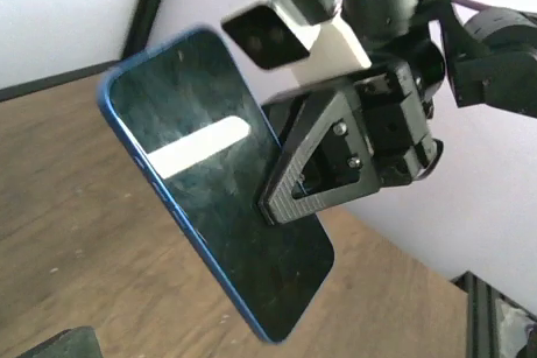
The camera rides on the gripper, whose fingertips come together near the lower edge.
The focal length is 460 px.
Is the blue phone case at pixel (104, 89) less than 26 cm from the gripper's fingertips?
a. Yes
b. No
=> a
